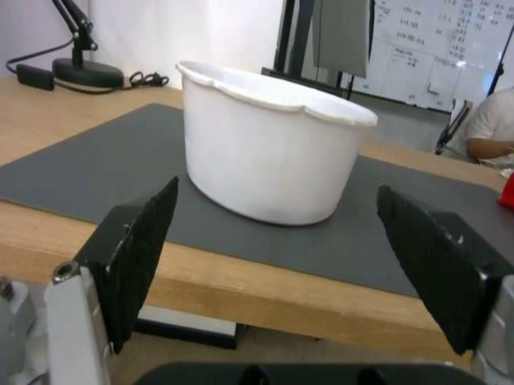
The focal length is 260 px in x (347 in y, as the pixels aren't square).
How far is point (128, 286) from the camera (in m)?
0.09
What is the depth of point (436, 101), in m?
2.81
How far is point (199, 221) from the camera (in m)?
0.25
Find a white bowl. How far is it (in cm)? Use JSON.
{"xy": [273, 145], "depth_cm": 22.4}
